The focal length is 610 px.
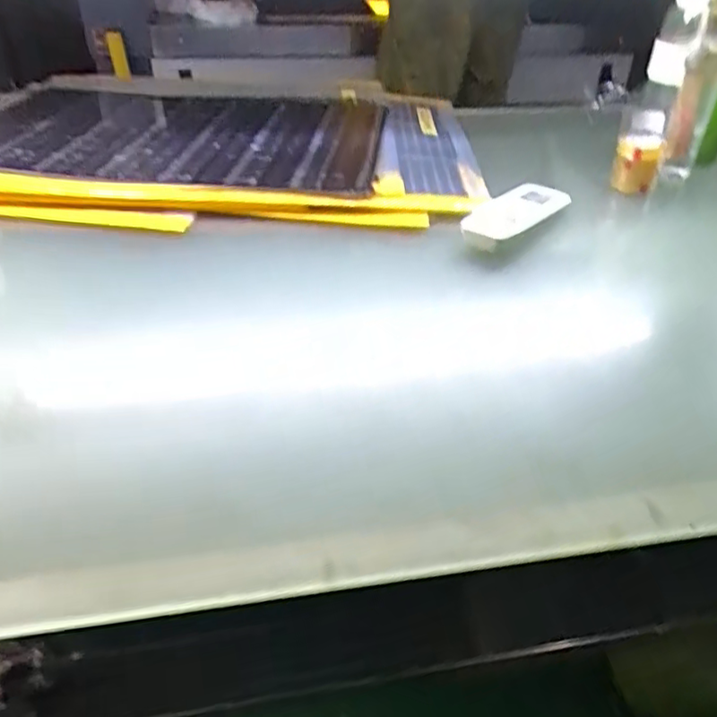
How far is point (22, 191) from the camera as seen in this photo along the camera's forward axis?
706 millimetres

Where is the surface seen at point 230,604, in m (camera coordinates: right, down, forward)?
(-0.065, 0.126, 0.313)

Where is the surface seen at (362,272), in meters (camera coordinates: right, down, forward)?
(0.005, -0.107, 0.756)

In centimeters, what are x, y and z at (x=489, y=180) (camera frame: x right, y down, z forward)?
(20.5, -27.8, 95.8)

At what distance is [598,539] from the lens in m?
0.341

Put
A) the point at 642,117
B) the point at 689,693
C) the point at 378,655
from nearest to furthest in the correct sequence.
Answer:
the point at 378,655 → the point at 642,117 → the point at 689,693

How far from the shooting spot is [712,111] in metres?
0.713

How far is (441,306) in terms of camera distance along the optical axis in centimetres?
83.8

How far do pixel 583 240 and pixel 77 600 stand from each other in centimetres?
68.5

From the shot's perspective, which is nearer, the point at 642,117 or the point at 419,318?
the point at 642,117

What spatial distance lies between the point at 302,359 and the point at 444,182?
1.185ft

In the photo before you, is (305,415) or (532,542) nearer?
(532,542)

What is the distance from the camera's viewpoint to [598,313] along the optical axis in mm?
874

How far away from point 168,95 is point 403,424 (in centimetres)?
68.2

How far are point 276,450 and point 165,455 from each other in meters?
0.202

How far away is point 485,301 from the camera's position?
2.742 feet

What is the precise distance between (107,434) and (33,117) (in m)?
0.537

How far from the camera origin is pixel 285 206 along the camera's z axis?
2.180 feet

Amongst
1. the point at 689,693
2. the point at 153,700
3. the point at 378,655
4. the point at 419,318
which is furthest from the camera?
the point at 689,693

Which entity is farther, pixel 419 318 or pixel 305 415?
pixel 305 415

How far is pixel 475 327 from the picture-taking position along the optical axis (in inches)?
34.60

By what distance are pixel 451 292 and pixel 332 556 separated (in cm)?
53.5

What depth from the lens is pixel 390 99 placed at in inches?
40.94
